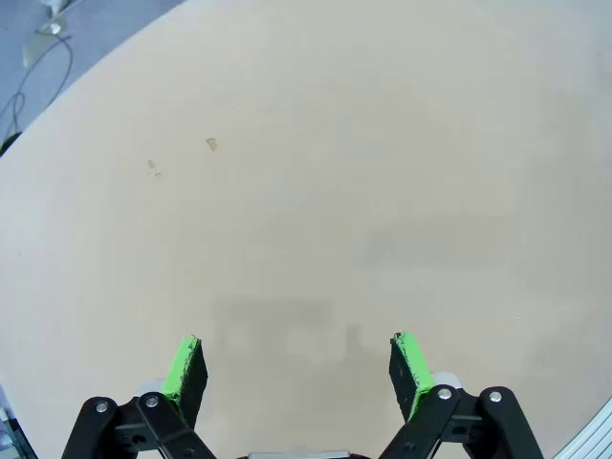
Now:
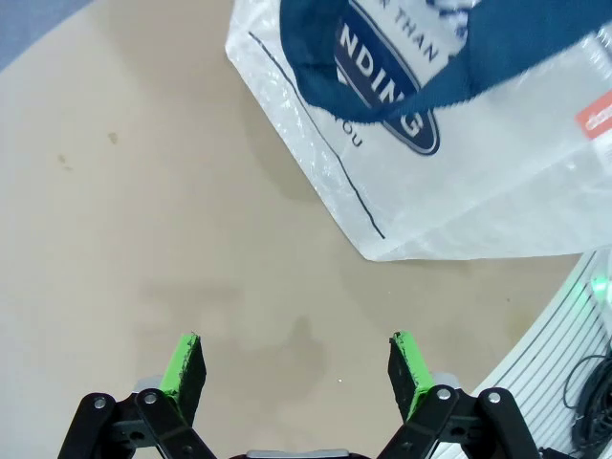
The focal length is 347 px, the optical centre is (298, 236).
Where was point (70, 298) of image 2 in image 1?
[153, 316]
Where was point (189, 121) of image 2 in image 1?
[297, 125]
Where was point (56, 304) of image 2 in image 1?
[136, 321]
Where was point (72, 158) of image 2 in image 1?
[162, 162]
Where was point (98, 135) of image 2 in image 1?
[192, 138]
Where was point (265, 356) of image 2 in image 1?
[375, 392]
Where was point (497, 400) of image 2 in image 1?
on the gripper
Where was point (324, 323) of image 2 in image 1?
[444, 357]
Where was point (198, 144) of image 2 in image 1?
[307, 150]
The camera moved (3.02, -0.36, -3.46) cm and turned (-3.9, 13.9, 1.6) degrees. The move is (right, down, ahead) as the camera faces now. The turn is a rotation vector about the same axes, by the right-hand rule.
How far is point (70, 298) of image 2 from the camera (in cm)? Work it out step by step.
Match in image 1: (153, 316)
Lens distortion: too large to triangulate
Estimated depth ≈ 26.5 cm
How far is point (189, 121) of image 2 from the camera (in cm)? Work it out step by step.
Match in image 1: (297, 125)
Lens distortion: too large to triangulate
Estimated depth ≈ 29.3 cm
